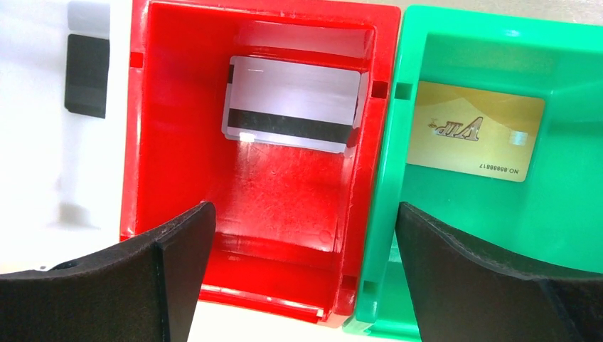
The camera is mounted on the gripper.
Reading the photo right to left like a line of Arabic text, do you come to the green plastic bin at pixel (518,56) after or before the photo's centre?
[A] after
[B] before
B
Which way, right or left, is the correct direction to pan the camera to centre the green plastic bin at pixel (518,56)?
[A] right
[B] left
A
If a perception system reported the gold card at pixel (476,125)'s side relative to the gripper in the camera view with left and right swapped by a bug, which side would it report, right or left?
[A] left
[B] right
A
